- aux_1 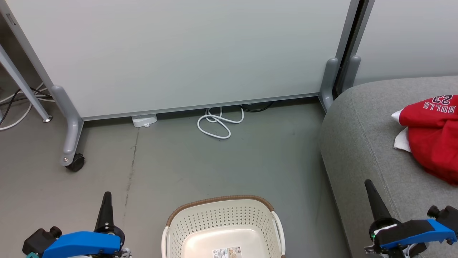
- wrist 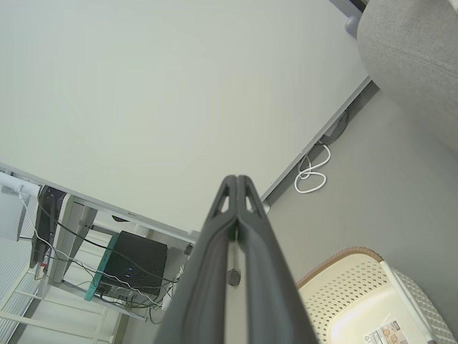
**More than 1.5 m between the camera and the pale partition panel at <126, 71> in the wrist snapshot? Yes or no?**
no

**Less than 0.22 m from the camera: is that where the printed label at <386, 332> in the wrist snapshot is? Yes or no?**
no

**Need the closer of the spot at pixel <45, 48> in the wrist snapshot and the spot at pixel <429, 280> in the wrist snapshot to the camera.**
the spot at pixel <429, 280> in the wrist snapshot

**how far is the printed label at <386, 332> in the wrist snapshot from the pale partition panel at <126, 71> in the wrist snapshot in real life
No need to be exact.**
about 0.86 m

